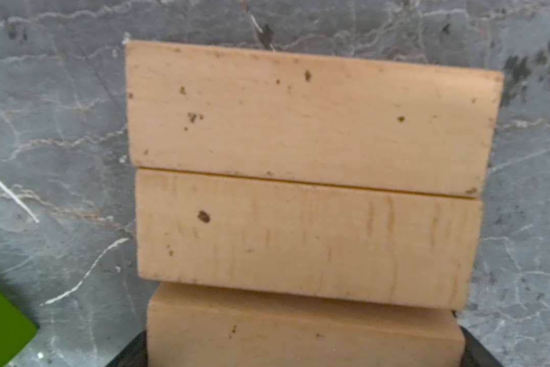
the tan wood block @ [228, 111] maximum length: 2.9 inches
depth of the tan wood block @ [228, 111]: 2.8 inches
